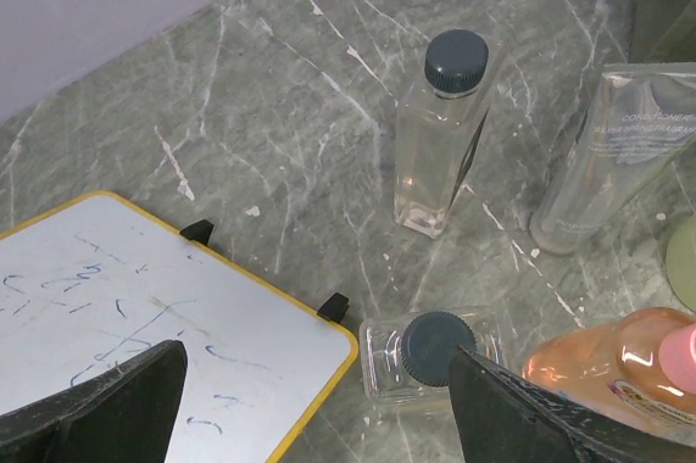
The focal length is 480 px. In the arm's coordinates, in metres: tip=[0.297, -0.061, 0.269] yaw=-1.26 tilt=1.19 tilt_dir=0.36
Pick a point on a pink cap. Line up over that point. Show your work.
Pink cap: pixel (684, 350)
Where the gripper would land: (365, 417)
Gap right in the image ≈ 0.142 m
Gap up in the image ≈ 0.012 m
Image right, in the arm's axes = (cos(yaw), sin(yaw)) = (cos(-1.26), sin(-1.26)) = (0.306, -0.952)
Image up, in the arm's axes = (-sin(yaw), cos(yaw)) = (0.952, 0.306)
Move = gap right × image right + gap up × image up = 0.142 × (0.306, -0.952) + 0.012 × (0.952, 0.306) = (0.055, -0.132) m
Goal = tip + move = (0.297, -0.061) + (0.055, -0.132) = (0.352, -0.193) m
Distance to move = √(0.055² + (-0.132)²) = 0.143 m
Already lined up (within 0.02 m)? 0.143 ≥ 0.02, so no
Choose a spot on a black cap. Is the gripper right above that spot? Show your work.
Black cap: pixel (457, 54)
Where the gripper would land: (365, 417)
Gap right in the image ≈ 0.066 m
Gap up in the image ≈ 0.189 m
Image right, in the arm's axes = (cos(yaw), sin(yaw)) = (cos(-1.26), sin(-1.26)) = (0.306, -0.952)
Image up, in the arm's axes = (-sin(yaw), cos(yaw)) = (0.952, 0.306)
Move = gap right × image right + gap up × image up = 0.066 × (0.306, -0.952) + 0.189 × (0.952, 0.306) = (0.200, -0.005) m
Goal = tip + move = (0.297, -0.061) + (0.200, -0.005) = (0.497, -0.066) m
Distance to move = √(0.200² + (-0.005)²) = 0.200 m
Lined up (within 0.02 m)? 0.200 ≥ 0.02, so no
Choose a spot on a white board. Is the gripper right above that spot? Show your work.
White board: pixel (59, 301)
Where the gripper would land: (365, 417)
Gap right in the image ≈ -0.223 m
Gap up in the image ≈ 0.077 m
Image right, in the arm's axes = (cos(yaw), sin(yaw)) = (cos(-1.26), sin(-1.26)) = (0.306, -0.952)
Image up, in the arm's axes = (-sin(yaw), cos(yaw)) = (0.952, 0.306)
Move = gap right × image right + gap up × image up = -0.223 × (0.306, -0.952) + 0.077 × (0.952, 0.306) = (0.005, 0.236) m
Goal = tip + move = (0.297, -0.061) + (0.005, 0.236) = (0.302, 0.175) m
Distance to move = √(0.005² + 0.236²) = 0.236 m
Lined up (within 0.02 m)? 0.236 ≥ 0.02, so no
